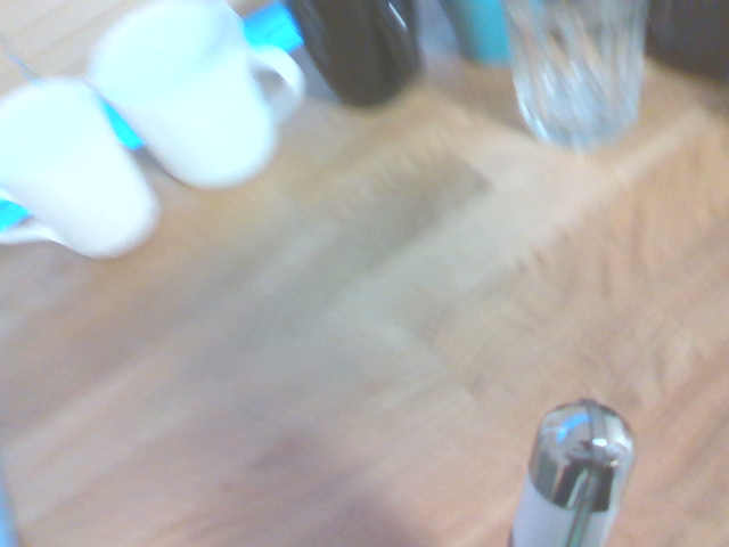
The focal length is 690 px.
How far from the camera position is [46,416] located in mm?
379

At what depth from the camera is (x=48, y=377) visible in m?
0.394

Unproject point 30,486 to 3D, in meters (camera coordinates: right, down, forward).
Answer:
(-0.172, 0.112, 0.357)

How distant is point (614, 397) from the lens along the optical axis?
311mm

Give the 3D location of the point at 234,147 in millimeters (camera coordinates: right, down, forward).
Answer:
(-82, -74, 429)

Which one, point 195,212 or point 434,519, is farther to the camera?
point 195,212

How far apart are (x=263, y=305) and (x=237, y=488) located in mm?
101

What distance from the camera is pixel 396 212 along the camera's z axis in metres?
0.401

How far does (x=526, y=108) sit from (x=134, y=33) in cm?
23.8

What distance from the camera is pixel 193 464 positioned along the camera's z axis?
1.121ft

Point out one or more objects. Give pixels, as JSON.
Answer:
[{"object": "spoon", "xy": [579, 452]}]

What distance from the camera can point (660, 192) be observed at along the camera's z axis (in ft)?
1.200

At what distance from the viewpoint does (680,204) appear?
0.359 metres

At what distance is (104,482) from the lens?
0.348 m

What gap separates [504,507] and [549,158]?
0.198 meters

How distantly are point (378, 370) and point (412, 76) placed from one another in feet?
0.623

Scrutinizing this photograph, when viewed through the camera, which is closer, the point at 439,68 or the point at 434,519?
the point at 434,519
